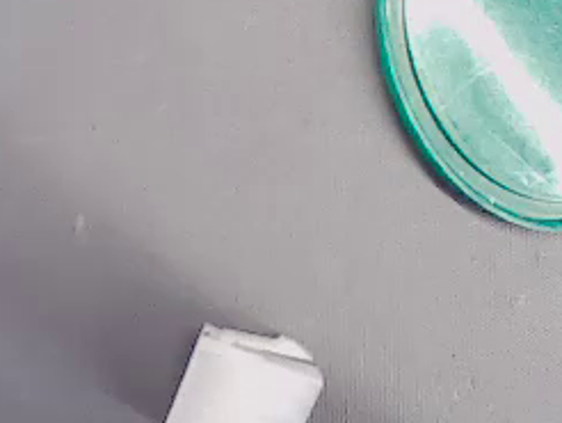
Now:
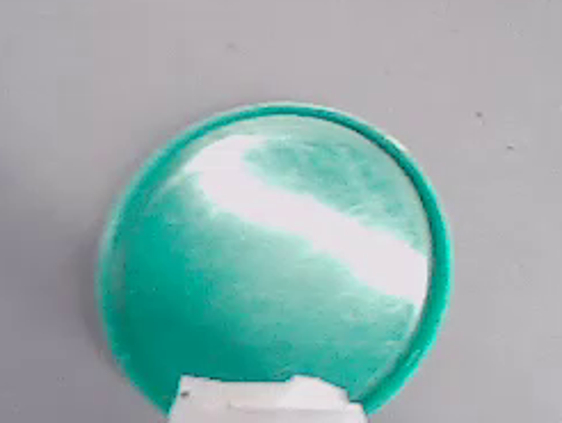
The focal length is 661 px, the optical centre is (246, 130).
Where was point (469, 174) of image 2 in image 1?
out of view
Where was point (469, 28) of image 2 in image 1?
out of view
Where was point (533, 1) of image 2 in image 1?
out of view
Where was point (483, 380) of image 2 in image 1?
out of view
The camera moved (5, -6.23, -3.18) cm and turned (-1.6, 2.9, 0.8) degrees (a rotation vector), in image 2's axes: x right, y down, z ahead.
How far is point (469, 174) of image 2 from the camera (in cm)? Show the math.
In image 1: out of view, so can't triangulate
Depth ≈ 16.0 cm
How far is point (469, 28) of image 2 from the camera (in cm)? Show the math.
In image 1: out of view, so can't triangulate
Depth ≈ 16.3 cm
